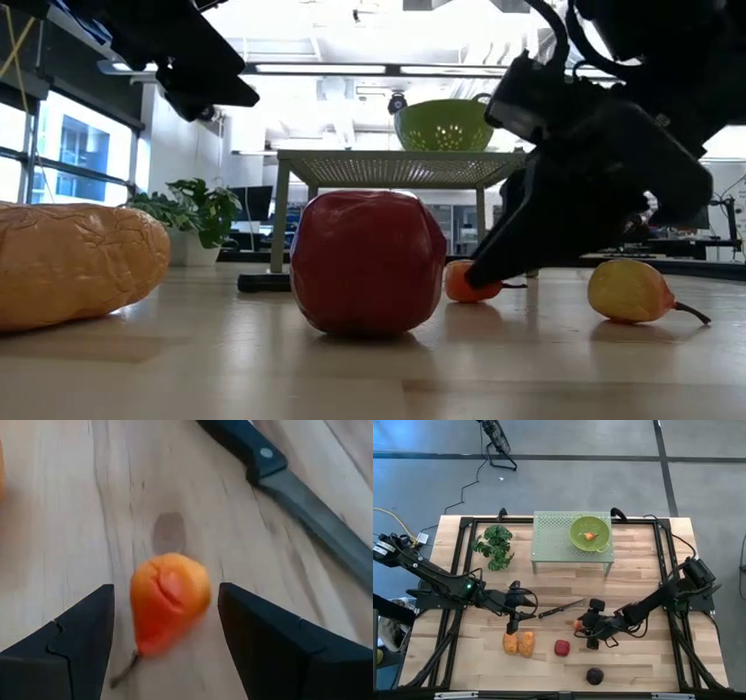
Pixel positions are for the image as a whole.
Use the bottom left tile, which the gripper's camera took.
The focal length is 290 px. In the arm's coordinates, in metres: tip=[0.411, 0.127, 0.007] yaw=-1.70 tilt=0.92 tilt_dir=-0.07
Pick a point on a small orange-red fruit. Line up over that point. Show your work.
Small orange-red fruit: at (168, 598)
Where the gripper would land: (171, 594)
Offset right in the image: about -0.001 m
Offset up in the image: about -0.004 m
Image right, in the arm's axes = (cos(yaw), sin(yaw)) = (cos(-1.70), sin(-1.70)) = (-0.129, -0.992)
Image up, in the arm's axes = (-sin(yaw), cos(yaw)) = (0.992, -0.129)
Move = offset right * image right + offset up * image up = -0.001 * (-0.129, -0.992) + (-0.004) * (0.992, -0.129) = (-0.004, 0.002) m
Target = tip + move = (0.411, 0.127) + (-0.004, 0.002) = (0.407, 0.129) m
Distance to move = sqrt((-0.004)^2 + 0.002^2) = 0.004 m
Lined up already (within 0.02 m)? 0.004 < 0.02, so yes
